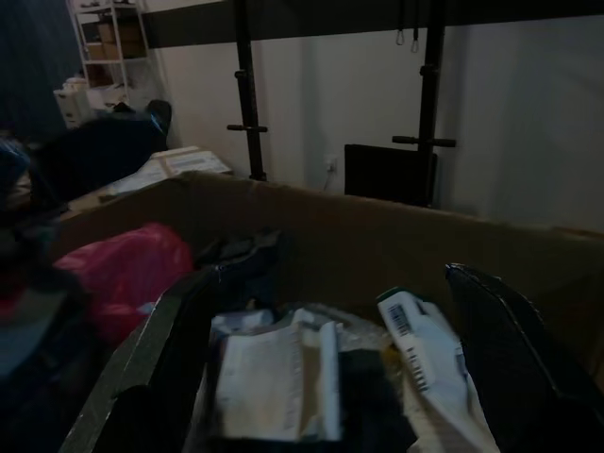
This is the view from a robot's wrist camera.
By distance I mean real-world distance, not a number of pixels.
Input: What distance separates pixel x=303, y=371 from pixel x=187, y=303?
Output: 15.4 centimeters.
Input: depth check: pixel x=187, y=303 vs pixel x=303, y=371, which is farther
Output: Pixel x=303, y=371.
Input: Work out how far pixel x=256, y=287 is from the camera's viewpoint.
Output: 40.4 centimeters.
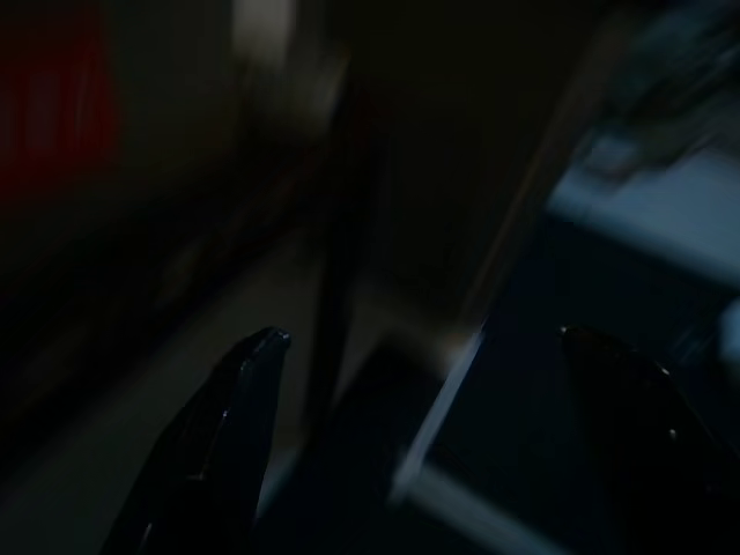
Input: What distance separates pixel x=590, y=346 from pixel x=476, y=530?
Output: 93.8 centimeters.
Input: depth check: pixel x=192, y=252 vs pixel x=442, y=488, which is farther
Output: Pixel x=442, y=488.
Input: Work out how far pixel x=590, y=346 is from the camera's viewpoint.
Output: 10.0 centimeters.
